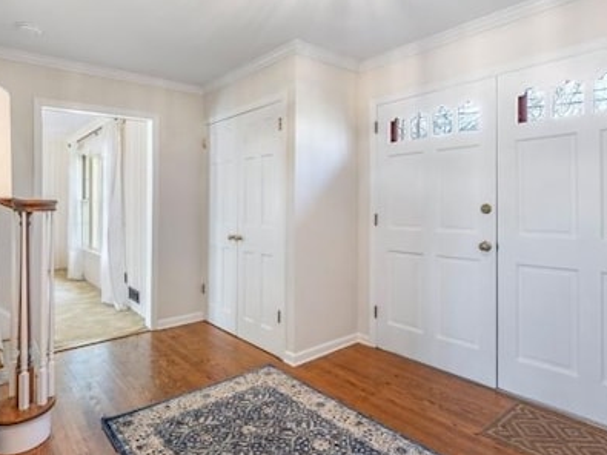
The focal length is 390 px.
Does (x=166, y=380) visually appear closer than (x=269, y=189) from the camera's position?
Yes

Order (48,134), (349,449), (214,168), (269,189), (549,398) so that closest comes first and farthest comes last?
1. (349,449)
2. (549,398)
3. (269,189)
4. (214,168)
5. (48,134)

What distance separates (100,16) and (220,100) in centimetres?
141

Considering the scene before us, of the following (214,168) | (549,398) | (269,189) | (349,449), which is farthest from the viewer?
(214,168)

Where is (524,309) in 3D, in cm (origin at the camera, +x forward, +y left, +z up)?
(254, -130, -48)

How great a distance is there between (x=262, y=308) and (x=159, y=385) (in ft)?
3.24

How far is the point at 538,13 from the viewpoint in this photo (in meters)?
2.40

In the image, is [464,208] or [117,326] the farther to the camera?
[117,326]

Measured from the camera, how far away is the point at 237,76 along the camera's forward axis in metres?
3.35

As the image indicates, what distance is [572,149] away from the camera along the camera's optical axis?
7.65 ft

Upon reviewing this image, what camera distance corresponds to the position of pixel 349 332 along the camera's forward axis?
11.0ft

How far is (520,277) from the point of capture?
2552 millimetres

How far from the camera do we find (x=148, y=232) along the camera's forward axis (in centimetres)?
357

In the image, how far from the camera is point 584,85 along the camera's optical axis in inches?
89.9

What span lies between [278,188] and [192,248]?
131cm

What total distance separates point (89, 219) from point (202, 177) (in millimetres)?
2899

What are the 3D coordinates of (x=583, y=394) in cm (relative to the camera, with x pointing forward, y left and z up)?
(235, -149, -89)

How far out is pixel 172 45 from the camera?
2737 millimetres

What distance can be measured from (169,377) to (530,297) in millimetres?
2327

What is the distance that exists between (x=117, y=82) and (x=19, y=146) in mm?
989

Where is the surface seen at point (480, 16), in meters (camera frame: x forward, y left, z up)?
(2.54, -1.09, 1.33)

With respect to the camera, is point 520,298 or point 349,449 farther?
point 520,298

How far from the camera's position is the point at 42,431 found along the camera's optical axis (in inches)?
72.6
